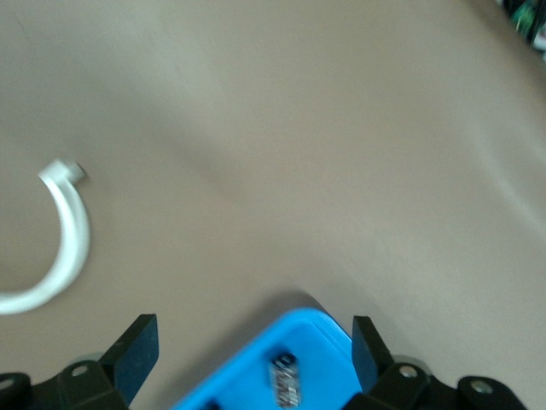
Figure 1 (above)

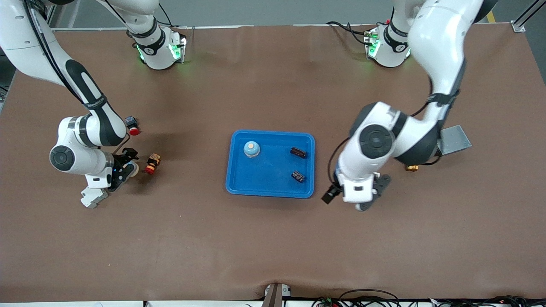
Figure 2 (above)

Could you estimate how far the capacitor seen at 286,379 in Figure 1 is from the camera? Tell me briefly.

It's roughly 330 millimetres from the lens.

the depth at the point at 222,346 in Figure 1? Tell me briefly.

Looks like 358 millimetres.

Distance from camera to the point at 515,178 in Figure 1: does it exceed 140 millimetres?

yep

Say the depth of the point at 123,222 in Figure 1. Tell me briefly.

337 millimetres.

